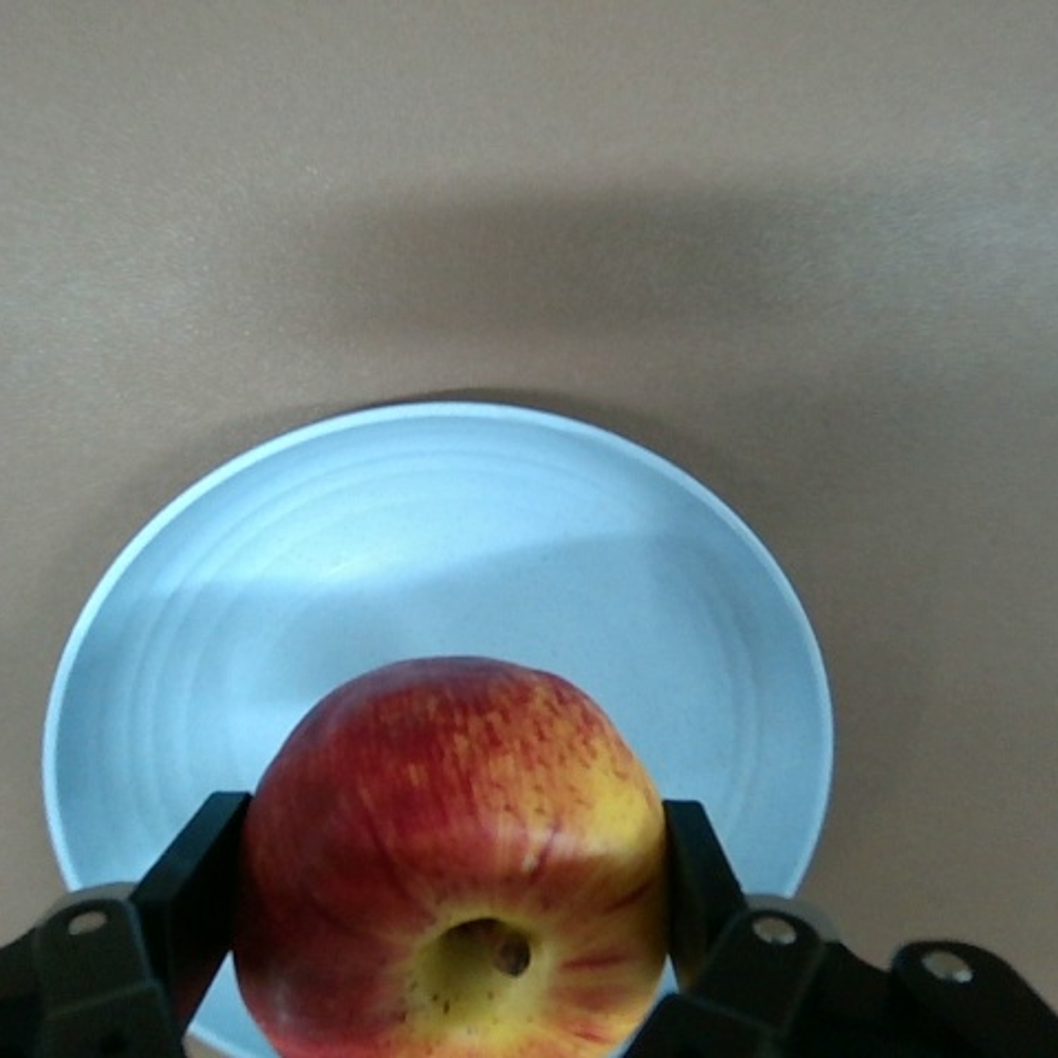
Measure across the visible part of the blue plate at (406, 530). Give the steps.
Physical size ≈ 18.6 cm
Edges: (70, 643), (817, 650)
Size in pixels = √((817 − 70)² + (650 − 643)²) = 747 px
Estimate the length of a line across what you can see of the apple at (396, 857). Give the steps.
Physical size ≈ 6.4 cm
Edges: (241, 857), (664, 857)
Size in pixels = 664 − 241 = 423 px
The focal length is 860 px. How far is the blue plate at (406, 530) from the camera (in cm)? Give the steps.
Distance = focal length × physical size ÷ size in pixels = 860 × 18.6 ÷ 747 = 21.4 cm
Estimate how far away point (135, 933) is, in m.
0.110
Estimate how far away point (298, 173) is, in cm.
20.3
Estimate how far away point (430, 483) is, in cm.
21.5
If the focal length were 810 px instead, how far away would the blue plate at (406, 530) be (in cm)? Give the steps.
Distance = focal length × physical size ÷ size in pixels = 810 × 18.6 ÷ 747 = 20.2 cm
